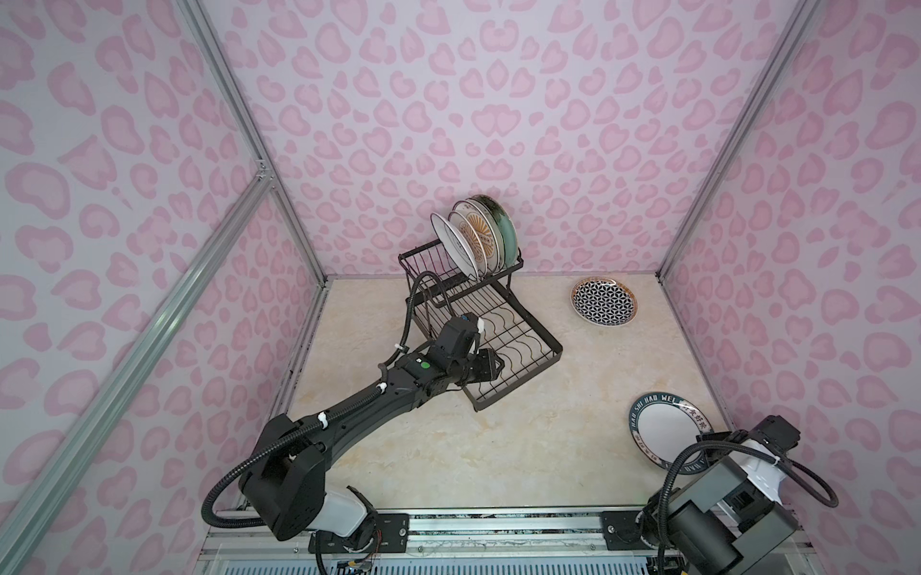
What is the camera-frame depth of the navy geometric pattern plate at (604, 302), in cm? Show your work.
Actual size: about 20.3 cm
Edges: (571, 302), (637, 302)
Size in the image = 637 - 571 = 66 px
Focal length: about 360 px
Distance from the camera = focal length * actual size / size in the image = 360 * 20.3 / 66 = 110.7 cm
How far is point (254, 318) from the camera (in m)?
0.931
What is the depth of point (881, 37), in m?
0.601
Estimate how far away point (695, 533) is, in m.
0.437
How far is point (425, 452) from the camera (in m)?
0.862
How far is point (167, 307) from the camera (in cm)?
63.9
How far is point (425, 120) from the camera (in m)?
0.888
